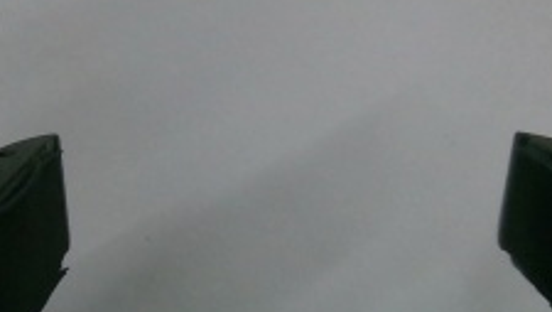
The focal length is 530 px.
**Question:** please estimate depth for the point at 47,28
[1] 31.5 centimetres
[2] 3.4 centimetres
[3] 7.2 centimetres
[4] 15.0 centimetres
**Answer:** 4

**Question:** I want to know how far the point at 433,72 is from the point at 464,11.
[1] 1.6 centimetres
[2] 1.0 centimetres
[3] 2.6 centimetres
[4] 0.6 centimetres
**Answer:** 3

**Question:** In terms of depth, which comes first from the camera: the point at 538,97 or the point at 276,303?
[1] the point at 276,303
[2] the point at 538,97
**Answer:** 1

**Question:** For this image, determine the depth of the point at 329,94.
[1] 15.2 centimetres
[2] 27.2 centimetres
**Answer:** 1

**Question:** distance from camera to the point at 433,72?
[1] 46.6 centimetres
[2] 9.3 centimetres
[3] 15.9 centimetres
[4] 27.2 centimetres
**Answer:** 3

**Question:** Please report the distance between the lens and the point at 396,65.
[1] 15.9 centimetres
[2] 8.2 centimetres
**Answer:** 1

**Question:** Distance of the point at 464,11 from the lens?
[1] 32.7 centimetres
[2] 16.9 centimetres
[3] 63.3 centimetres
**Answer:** 2

